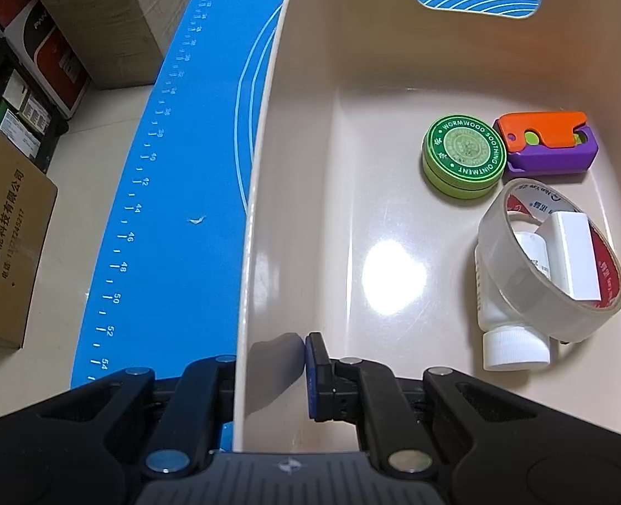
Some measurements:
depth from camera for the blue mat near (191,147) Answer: 25.4 cm, roughly.
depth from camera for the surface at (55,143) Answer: 87.6 cm, roughly.
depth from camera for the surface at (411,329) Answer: 19.9 cm, roughly.
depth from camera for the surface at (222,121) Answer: 26.0 cm, roughly.
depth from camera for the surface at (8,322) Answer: 64.6 cm, roughly.
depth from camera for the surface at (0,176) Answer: 62.8 cm, roughly.
